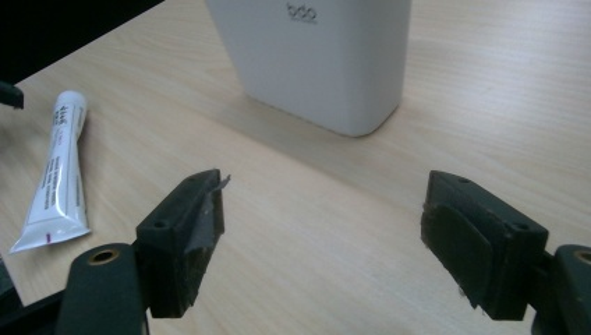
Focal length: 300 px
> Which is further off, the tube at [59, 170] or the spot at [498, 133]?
The tube at [59, 170].
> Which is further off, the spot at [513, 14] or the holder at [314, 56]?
The spot at [513, 14].
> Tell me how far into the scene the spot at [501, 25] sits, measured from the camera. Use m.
Approx. 0.286 m.
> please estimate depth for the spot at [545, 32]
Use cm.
Approx. 26.6 cm.
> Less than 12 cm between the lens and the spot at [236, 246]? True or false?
False.
